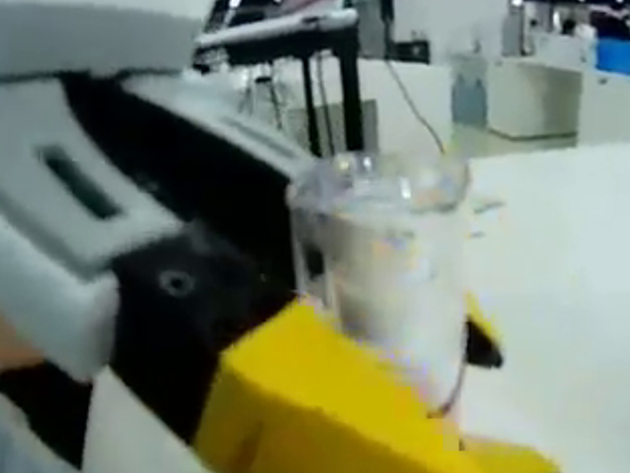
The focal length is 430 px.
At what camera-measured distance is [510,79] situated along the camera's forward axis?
3036 mm

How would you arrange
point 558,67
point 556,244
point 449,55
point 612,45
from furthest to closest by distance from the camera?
1. point 449,55
2. point 558,67
3. point 612,45
4. point 556,244

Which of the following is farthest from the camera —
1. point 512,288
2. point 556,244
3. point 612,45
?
point 612,45

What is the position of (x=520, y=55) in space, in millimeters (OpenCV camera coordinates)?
(1733, -1639, 3158)

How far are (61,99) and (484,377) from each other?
0.650 feet

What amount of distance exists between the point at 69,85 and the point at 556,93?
12.127ft

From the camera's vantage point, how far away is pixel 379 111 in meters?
1.995

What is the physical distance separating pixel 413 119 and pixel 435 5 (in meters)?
2.334

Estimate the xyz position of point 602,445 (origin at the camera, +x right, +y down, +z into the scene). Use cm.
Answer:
(11.6, 8.8, 12.9)

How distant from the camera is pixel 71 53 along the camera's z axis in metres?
0.086

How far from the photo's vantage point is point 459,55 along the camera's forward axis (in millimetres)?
3672

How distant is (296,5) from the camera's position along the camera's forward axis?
635 millimetres

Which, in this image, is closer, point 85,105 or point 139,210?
point 139,210

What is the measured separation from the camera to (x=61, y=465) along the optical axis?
15.6 cm

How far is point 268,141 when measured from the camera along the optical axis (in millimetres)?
120

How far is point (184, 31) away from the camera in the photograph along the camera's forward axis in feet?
0.377

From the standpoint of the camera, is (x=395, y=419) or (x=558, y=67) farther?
(x=558, y=67)

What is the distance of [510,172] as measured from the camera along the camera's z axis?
0.443 meters

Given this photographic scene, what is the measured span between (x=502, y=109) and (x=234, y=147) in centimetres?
359.3

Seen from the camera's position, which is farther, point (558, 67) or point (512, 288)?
point (558, 67)

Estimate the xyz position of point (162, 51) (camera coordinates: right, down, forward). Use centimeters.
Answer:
(-4.9, -5.6, 11.4)

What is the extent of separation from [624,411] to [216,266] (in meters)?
0.185

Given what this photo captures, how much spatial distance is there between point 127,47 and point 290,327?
0.299 feet
